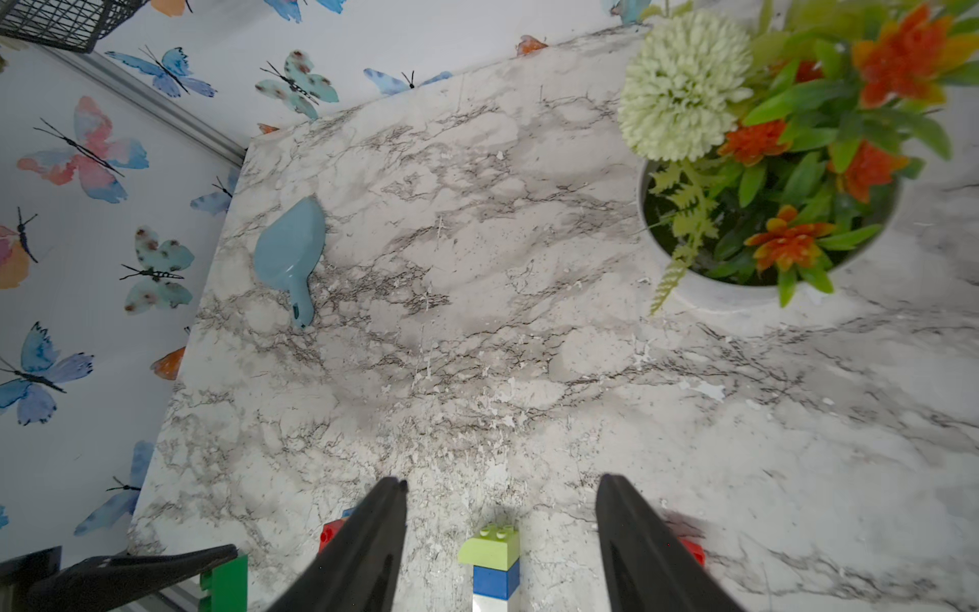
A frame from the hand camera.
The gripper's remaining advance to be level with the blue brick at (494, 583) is 9.4 cm.
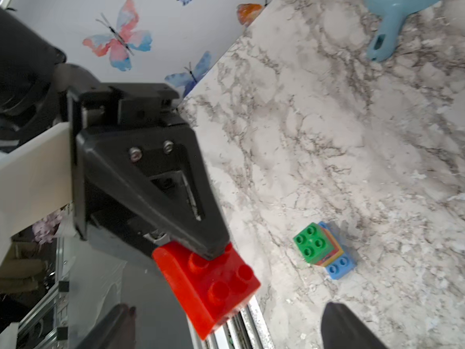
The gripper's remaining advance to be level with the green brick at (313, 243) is 17.6 cm.
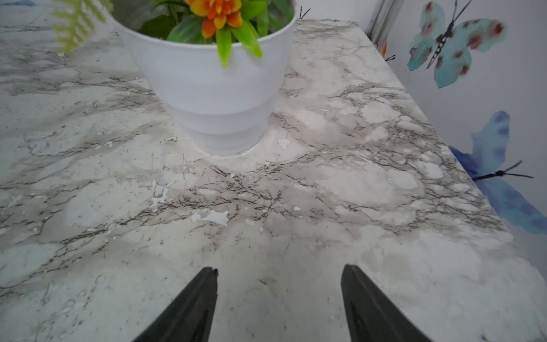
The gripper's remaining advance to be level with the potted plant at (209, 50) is 6.0 cm.
